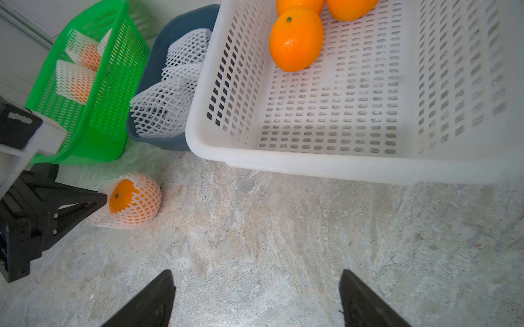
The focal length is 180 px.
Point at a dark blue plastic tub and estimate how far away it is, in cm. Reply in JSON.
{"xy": [201, 18], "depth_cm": 34.4}
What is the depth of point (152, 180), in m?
0.32
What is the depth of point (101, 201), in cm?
28.1
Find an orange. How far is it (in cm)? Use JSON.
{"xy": [297, 31], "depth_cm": 24.3}
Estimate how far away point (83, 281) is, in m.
0.35
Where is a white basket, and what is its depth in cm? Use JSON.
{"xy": [402, 109], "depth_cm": 22.2}
